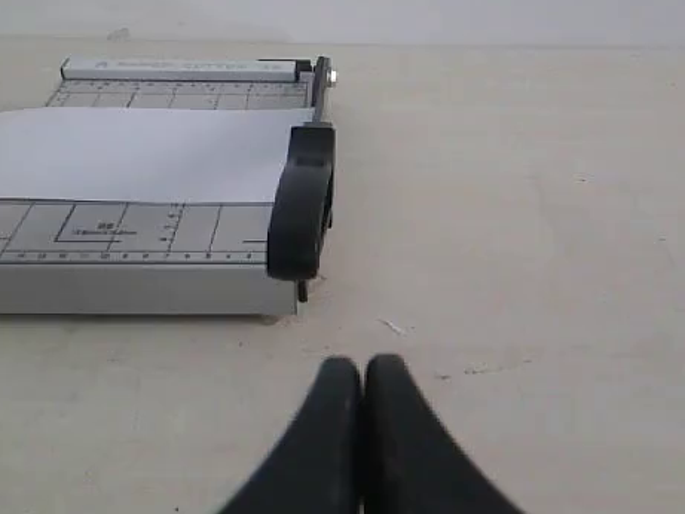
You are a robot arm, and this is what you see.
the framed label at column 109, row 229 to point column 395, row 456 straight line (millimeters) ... 327
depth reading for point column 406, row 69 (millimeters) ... 620
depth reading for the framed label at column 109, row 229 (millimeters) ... 386
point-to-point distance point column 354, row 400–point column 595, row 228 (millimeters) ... 376
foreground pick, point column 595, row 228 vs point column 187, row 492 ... point column 187, row 492
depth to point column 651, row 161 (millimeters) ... 500
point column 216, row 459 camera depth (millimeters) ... 321
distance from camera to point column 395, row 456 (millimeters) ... 87
